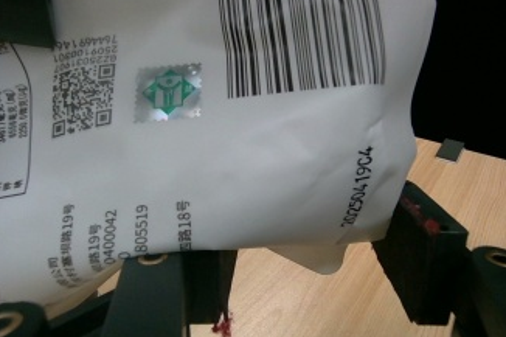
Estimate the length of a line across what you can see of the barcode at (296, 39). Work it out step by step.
Real size ≈ 2.8 cm
Edges: (226, 46), (382, 32)
Apparent size = √((382 − 226)² + (46 − 32)²) = 157 px
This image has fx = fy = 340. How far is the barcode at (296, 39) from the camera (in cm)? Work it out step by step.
Distance = focal length × real size / apparent size = 340 × 2.8 / 157 = 6.1 cm
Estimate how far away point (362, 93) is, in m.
0.060
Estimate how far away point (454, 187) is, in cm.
30.9
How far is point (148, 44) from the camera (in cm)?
6.3
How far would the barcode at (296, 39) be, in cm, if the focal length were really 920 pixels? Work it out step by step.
Distance = focal length × real size / apparent size = 920 × 2.8 / 157 = 16.4 cm
